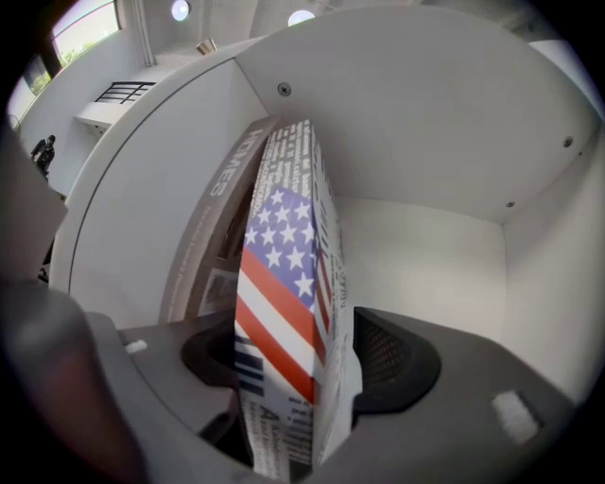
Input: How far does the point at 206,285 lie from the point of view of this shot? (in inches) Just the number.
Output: 3.2
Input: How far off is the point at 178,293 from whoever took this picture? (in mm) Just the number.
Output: 74
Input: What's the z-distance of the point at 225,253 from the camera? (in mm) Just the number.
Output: 92
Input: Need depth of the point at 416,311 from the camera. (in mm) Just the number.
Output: 153
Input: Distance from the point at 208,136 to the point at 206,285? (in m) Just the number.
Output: 0.116
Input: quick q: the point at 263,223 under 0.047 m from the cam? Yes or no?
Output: No
